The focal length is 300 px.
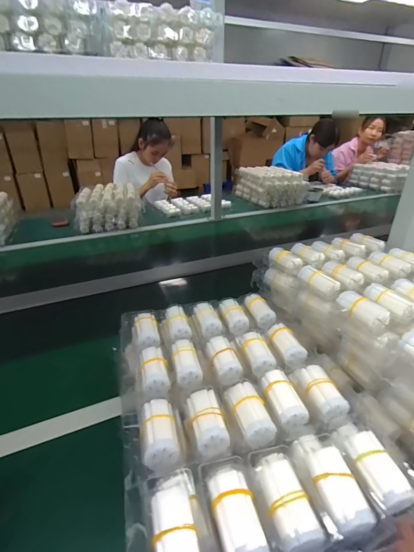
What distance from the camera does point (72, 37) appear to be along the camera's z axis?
674 mm

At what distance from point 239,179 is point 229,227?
1.503ft

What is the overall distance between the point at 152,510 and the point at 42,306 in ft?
2.049

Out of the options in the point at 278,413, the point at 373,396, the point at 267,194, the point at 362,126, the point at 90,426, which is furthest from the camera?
the point at 362,126

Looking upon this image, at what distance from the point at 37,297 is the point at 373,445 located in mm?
751

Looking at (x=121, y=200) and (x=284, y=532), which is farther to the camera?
(x=121, y=200)

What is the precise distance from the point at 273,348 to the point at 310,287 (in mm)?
116

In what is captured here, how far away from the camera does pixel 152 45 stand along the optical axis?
735mm

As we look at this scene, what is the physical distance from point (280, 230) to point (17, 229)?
1.202 meters

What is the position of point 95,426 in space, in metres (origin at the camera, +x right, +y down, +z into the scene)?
(-0.175, 0.236, 0.475)

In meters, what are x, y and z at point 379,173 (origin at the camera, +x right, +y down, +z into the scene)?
(1.091, -0.650, 1.915)

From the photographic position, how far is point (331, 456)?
29.8 centimetres

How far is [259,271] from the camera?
0.595 meters

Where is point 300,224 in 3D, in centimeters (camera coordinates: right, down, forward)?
(50.9, -28.0, 164.3)

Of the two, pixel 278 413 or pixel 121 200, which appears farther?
pixel 121 200

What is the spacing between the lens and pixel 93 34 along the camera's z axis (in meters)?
0.687

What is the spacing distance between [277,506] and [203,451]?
8.6cm

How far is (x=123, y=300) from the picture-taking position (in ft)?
2.852

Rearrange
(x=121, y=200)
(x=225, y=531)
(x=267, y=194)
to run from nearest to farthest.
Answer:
(x=225, y=531) → (x=121, y=200) → (x=267, y=194)

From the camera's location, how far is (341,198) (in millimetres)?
1742

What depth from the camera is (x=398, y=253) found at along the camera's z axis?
1.849 feet

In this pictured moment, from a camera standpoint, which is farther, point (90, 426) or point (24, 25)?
point (24, 25)

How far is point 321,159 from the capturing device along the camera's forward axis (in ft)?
5.943
